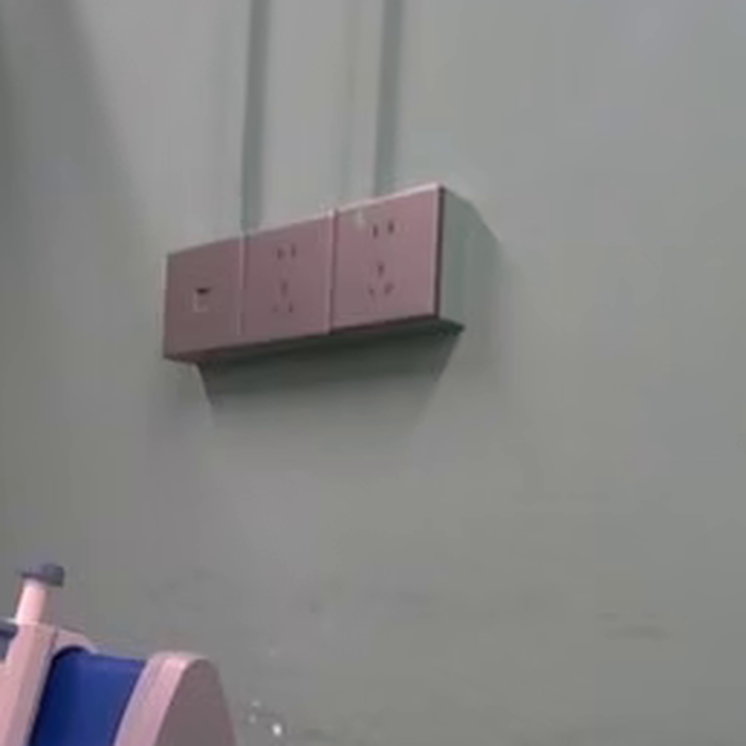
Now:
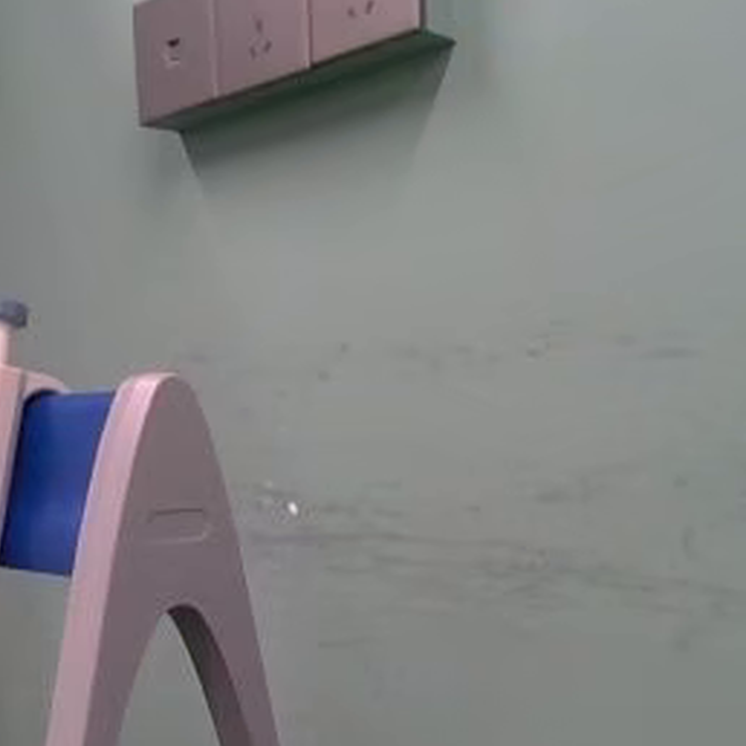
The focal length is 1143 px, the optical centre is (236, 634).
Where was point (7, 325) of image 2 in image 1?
[44, 584]
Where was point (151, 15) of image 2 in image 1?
[184, 265]
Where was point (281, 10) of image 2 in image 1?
[307, 279]
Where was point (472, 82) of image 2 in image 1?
[478, 363]
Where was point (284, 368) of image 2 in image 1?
[280, 596]
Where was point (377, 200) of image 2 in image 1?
[381, 455]
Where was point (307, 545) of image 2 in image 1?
out of view
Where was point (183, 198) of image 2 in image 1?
[196, 427]
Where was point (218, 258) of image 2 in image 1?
[225, 486]
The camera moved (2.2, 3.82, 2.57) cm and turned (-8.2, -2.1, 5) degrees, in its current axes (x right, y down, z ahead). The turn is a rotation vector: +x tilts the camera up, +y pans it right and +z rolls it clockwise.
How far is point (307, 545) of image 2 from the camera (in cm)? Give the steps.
Same point in image 1: out of view, so can't triangulate
Depth by eye ~ 85.2 cm
